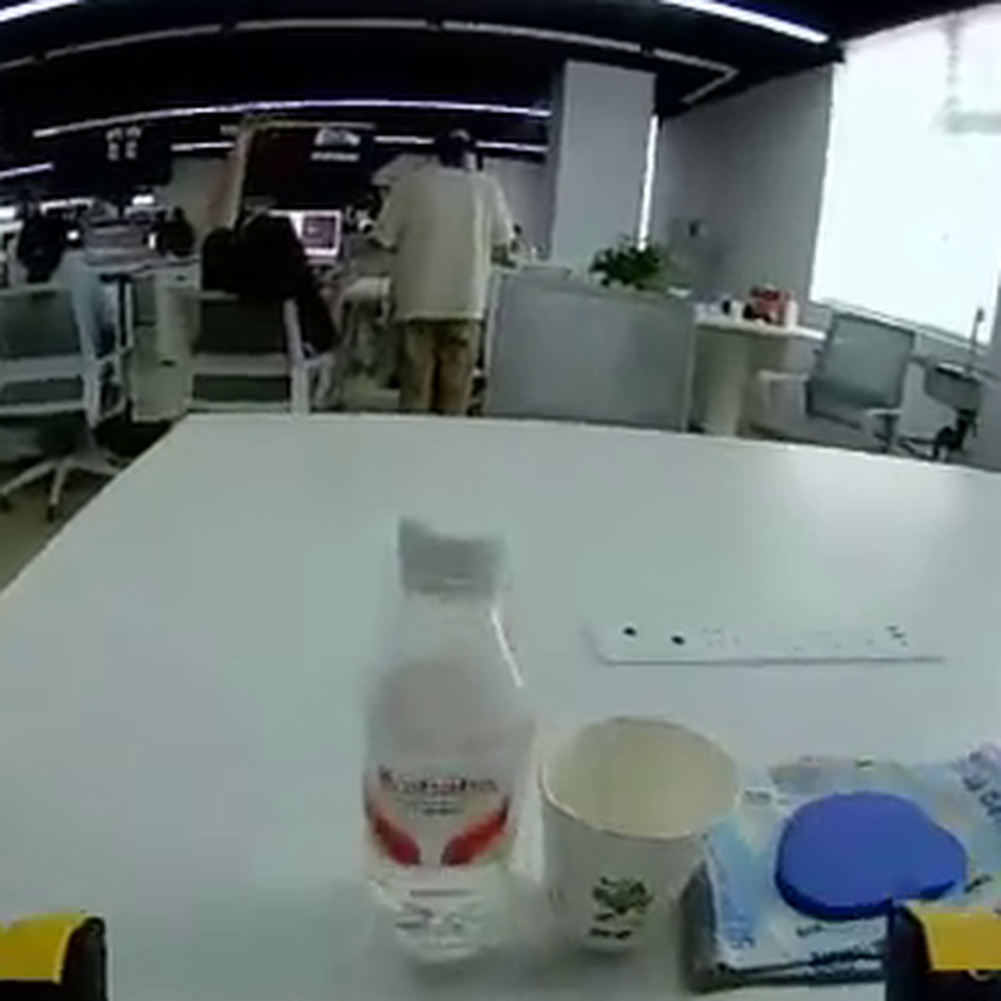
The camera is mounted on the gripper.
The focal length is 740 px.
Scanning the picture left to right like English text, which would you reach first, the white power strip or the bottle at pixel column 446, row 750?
The bottle
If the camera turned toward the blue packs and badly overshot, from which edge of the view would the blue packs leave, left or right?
Left
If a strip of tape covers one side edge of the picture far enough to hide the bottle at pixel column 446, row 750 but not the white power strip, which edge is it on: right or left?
Left
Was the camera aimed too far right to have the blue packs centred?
No
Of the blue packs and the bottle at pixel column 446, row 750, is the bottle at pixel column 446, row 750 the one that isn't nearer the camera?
No
